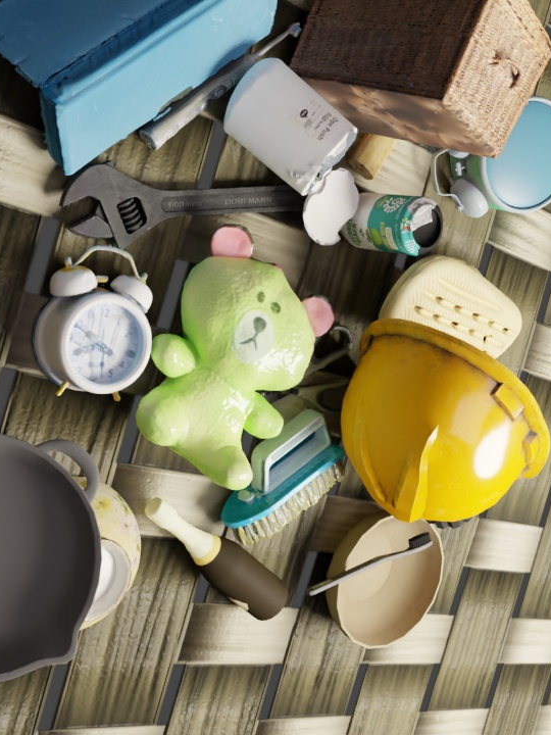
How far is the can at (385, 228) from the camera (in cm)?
89.5
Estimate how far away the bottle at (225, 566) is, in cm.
88.3
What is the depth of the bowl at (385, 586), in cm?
101.8
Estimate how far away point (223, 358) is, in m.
0.768
